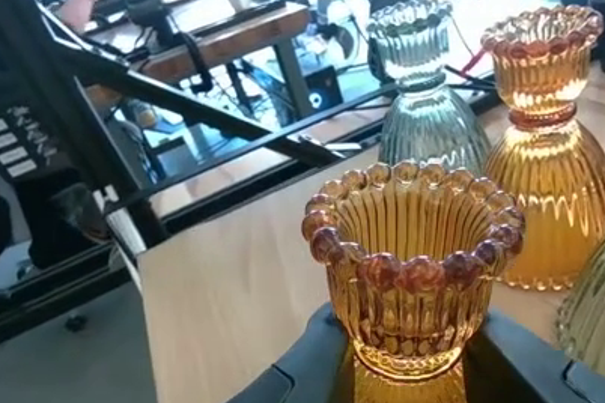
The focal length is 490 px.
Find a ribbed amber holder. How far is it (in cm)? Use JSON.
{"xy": [547, 164], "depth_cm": 18.2}
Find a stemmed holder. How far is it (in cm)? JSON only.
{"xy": [434, 134], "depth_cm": 23.6}
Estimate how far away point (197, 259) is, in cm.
26.5
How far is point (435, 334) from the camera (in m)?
0.085
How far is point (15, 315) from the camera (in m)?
0.505
